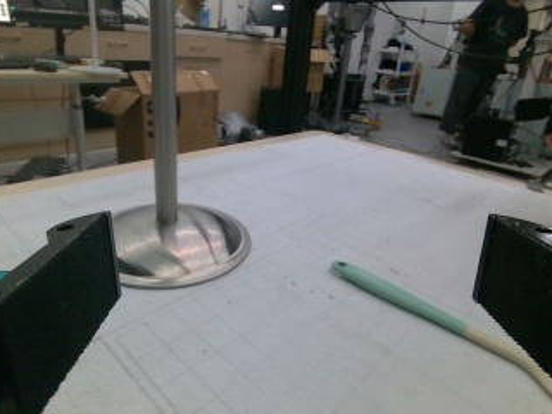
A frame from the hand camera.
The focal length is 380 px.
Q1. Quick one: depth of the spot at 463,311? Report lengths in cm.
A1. 28.6

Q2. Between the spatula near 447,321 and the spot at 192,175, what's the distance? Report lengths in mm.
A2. 355

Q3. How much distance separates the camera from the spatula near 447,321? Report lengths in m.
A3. 0.268

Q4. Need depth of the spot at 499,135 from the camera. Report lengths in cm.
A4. 308.6

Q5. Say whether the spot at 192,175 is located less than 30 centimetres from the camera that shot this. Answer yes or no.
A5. No.

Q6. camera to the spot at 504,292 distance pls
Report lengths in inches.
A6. 3.4

